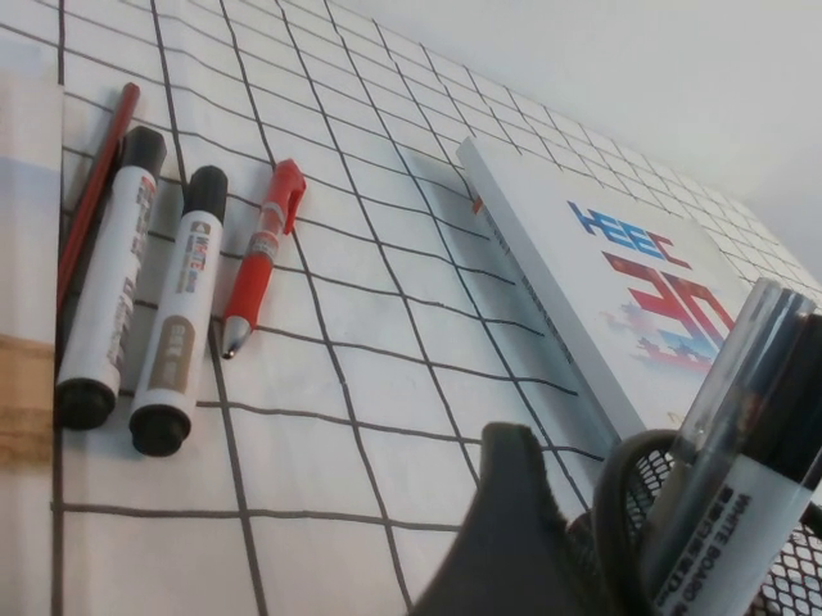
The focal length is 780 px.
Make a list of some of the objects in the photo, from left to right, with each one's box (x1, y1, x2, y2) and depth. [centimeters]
1. white whiteboard marker: [55, 127, 166, 430]; 20.2 cm
2. red pencil: [57, 82, 140, 314]; 26.6 cm
3. white whiteboard marker: [130, 167, 227, 457]; 20.8 cm
4. red pen: [222, 159, 306, 359]; 33.8 cm
5. white box: [459, 137, 748, 439]; 41.1 cm

